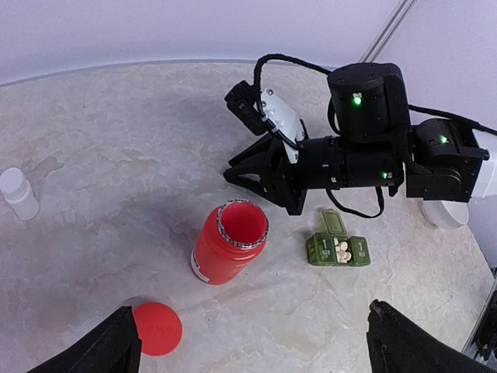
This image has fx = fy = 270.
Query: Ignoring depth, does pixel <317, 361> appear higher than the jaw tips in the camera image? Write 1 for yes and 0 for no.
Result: 0
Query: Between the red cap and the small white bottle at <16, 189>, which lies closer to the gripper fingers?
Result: the red cap
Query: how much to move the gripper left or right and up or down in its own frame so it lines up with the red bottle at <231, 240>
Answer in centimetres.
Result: left by 1.4cm and down by 3.5cm
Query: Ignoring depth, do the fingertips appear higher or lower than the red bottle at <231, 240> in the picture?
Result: lower
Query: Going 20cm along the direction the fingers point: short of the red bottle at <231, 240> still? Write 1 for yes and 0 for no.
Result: 0
